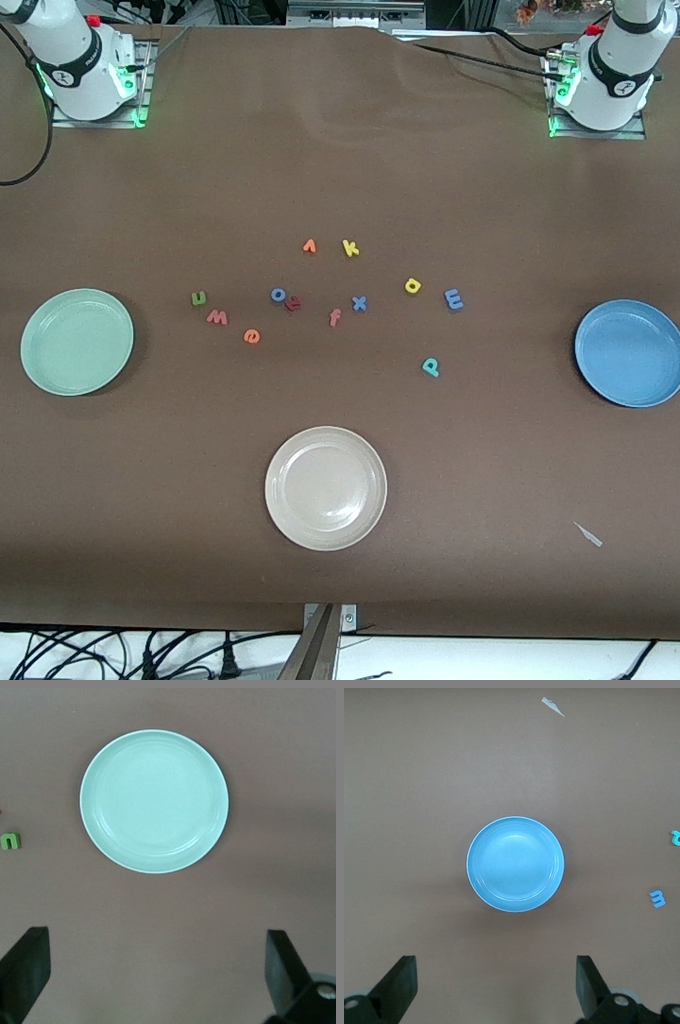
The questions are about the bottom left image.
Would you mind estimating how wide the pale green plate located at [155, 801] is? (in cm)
20.0 centimetres.

